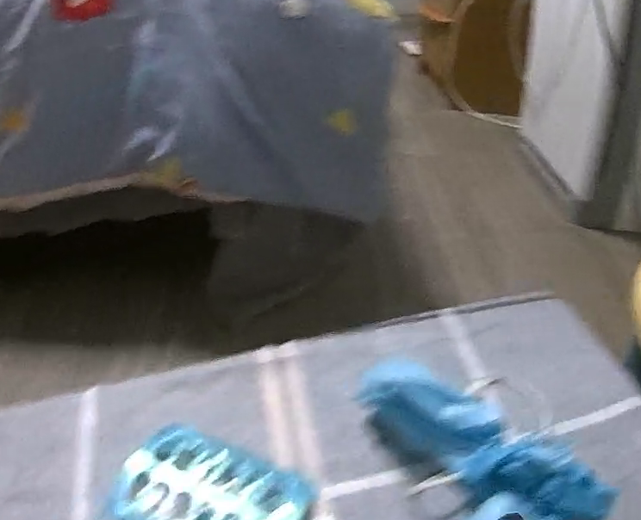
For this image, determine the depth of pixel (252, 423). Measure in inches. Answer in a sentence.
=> The camera is separated from pixel (252, 423) by 11.6 inches.
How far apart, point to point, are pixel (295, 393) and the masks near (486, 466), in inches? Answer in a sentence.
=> The distance of pixel (295, 393) from the masks near (486, 466) is about 4.9 inches.
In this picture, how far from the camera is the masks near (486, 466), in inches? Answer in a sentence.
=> From where the picture was taken, the masks near (486, 466) is about 9.4 inches away.
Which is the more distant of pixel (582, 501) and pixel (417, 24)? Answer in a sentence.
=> Given pixel (582, 501) and pixel (417, 24), the farther one from the lens is pixel (417, 24).
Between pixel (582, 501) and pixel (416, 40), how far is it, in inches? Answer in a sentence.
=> The actual distance between pixel (416, 40) and pixel (582, 501) is close to 98.1 inches.
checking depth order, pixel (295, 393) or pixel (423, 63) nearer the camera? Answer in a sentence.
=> Of pixel (295, 393) and pixel (423, 63), nearest the camera position is pixel (295, 393).
